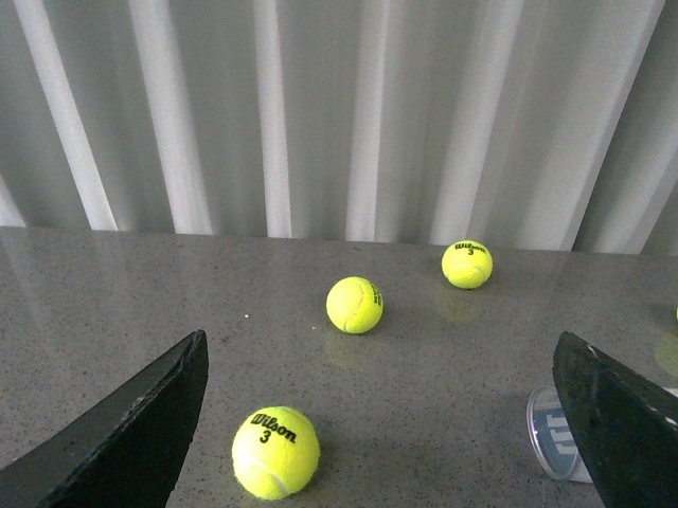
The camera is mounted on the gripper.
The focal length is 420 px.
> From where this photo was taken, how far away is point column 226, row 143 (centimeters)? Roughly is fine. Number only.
65
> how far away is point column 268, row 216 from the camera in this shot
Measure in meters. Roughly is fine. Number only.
0.70
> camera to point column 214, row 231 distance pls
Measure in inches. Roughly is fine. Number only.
28
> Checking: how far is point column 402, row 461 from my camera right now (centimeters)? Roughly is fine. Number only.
37
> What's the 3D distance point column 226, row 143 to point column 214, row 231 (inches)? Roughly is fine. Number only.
6
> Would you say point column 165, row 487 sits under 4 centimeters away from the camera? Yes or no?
No
